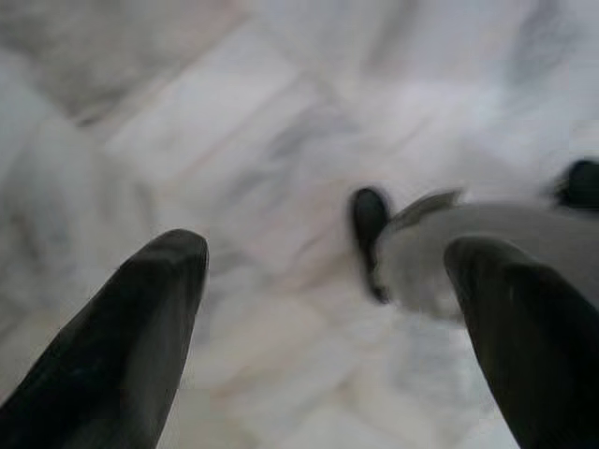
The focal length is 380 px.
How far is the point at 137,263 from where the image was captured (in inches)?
2.97

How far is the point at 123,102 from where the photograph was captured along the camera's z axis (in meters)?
0.61

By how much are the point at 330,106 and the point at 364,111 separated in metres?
0.05

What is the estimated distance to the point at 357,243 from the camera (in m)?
0.62

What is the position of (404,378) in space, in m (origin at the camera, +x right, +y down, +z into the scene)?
(0.177, 0.270, 0.669)

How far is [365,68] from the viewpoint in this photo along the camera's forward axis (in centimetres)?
58.7

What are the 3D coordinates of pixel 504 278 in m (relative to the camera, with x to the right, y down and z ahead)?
(0.040, 0.011, 0.076)

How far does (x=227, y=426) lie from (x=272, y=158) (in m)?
0.53

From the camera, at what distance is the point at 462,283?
0.10 metres

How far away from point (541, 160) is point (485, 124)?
0.360 feet

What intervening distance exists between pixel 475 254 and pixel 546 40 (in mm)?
661

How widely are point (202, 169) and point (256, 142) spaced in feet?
0.32

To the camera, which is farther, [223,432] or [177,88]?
[223,432]

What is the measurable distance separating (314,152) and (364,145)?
81mm

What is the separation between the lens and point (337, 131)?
1.975 feet

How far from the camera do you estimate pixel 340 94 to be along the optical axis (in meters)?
0.59

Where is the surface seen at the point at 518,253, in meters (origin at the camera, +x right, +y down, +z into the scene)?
(0.047, 0.006, 0.083)

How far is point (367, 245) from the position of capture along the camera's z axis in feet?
2.02

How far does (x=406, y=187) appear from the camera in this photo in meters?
0.61

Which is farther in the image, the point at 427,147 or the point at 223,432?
the point at 223,432

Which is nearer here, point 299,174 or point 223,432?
point 299,174
